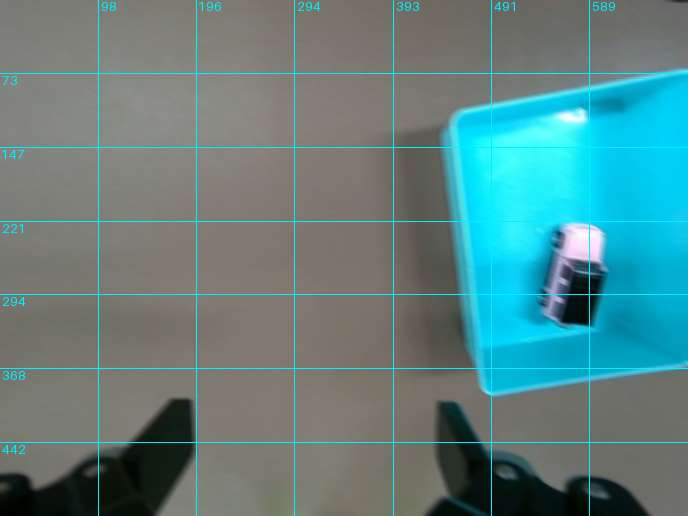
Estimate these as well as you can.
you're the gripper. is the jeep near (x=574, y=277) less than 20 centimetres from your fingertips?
No.

